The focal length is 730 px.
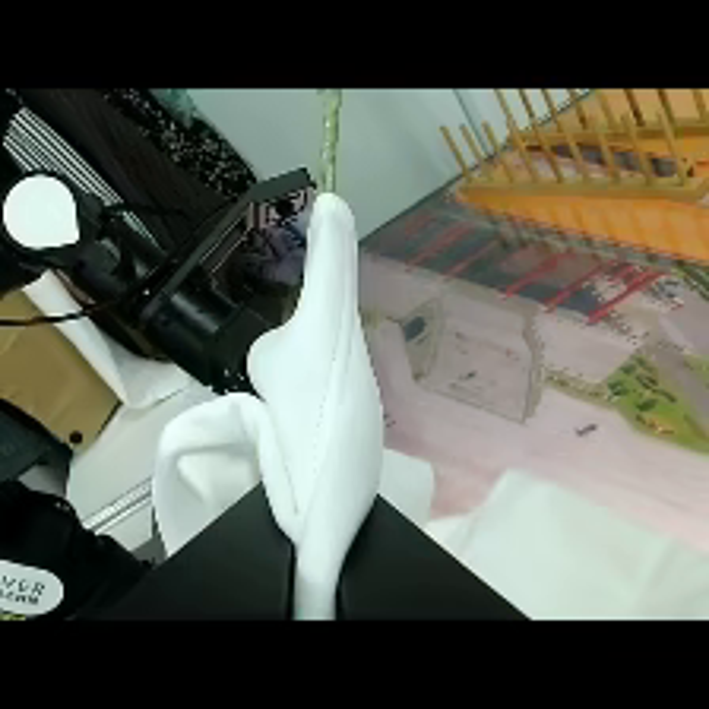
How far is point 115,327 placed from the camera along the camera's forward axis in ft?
3.941

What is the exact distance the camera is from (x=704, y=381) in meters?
0.559

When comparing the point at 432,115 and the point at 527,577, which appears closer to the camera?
the point at 527,577

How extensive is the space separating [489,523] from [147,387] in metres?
0.726

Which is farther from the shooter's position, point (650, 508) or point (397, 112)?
point (397, 112)

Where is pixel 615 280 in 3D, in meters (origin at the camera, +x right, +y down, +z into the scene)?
(0.297, -0.109, 0.701)

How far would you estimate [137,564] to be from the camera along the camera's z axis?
70.6 cm

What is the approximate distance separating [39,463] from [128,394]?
0.170 m

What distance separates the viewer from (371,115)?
111.6 cm

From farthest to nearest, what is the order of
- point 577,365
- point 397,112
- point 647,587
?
point 397,112 → point 577,365 → point 647,587

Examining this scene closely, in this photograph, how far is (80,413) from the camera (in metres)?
1.136

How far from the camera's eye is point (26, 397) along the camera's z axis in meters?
1.082

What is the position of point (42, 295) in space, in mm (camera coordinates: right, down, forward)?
(-388, -143, 1063)

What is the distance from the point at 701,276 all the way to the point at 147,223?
653 millimetres

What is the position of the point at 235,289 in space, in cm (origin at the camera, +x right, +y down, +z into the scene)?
(-10.7, -15.4, 107.7)

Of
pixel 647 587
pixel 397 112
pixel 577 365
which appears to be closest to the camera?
pixel 647 587

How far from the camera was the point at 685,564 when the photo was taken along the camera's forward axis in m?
0.461

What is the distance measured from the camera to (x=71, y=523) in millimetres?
659

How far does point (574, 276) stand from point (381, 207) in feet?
1.683

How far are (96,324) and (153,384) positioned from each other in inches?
5.49

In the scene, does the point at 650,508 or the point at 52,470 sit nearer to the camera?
the point at 650,508

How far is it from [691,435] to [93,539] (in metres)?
0.510

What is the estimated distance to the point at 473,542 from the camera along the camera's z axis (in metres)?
0.560
